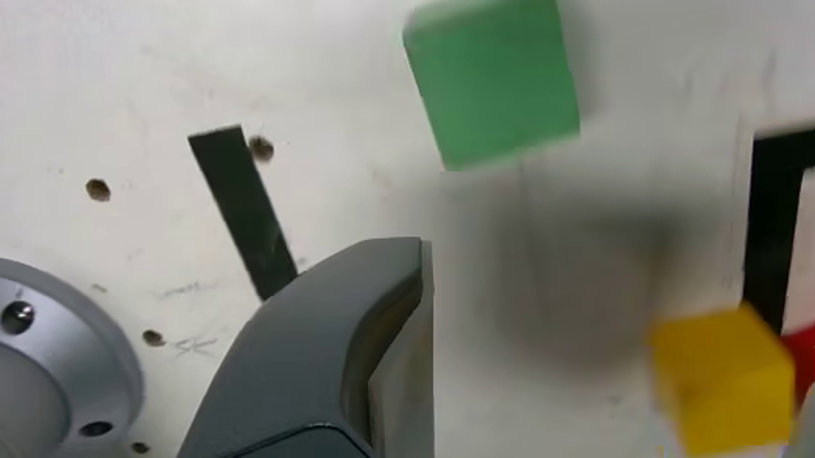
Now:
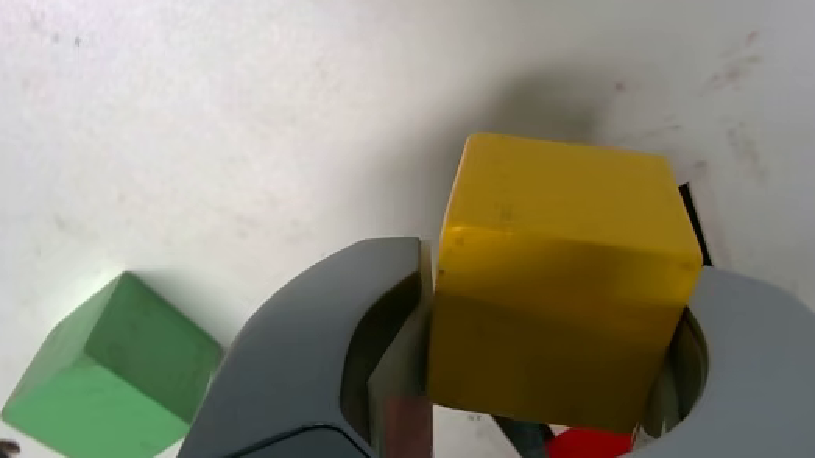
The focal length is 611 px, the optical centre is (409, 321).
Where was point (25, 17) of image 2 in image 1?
out of view
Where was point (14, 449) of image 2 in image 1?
[266, 155]
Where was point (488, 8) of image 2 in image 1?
out of view
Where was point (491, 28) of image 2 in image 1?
out of view
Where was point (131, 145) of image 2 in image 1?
out of view
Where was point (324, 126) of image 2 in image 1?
out of view
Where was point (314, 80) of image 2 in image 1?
out of view
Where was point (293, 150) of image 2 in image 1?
out of view
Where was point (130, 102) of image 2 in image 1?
out of view
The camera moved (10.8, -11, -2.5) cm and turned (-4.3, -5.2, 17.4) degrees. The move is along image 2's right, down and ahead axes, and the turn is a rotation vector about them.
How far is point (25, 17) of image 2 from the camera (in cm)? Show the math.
Match in image 1: out of view, so can't triangulate
Depth by eye ~ 14.8 cm
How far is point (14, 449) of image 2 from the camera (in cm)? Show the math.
Match in image 1: (266, 155)
Lens distortion: small
With the camera's turn undone = (266, 155) rotated by (4.3, 5.2, -17.4) degrees = (271, 152)
Parallax in y = 152 - 449 = -297 px
Pixels from centre = 152 - 321 = -169 px
Depth = (focal length * move down - pixels from centre * move ahead) / parallax = (611 * (-11) - (-169) * (-2.5)) / (-297) = (-6721 - 422.5) / (-297) = -7143.5 / (-297) = 24.1 cm
